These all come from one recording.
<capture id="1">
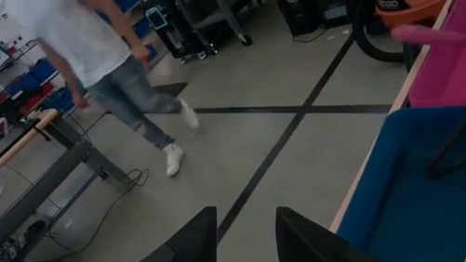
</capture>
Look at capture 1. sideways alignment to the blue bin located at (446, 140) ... 23 centimeters right
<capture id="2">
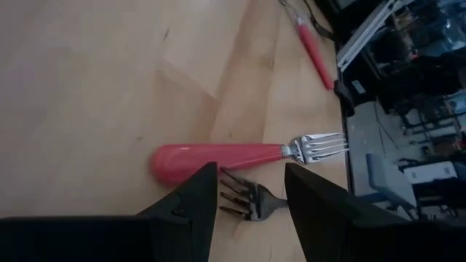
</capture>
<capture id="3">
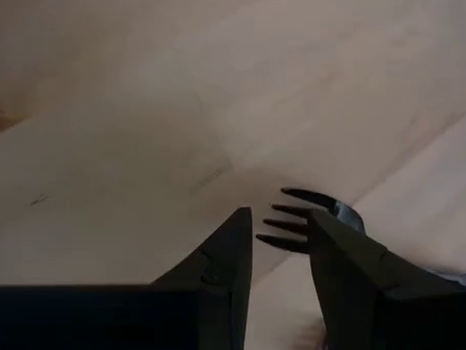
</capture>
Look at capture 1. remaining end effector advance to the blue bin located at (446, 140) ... 22 centimeters
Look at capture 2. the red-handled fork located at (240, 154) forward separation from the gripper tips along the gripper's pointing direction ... 4 centimeters
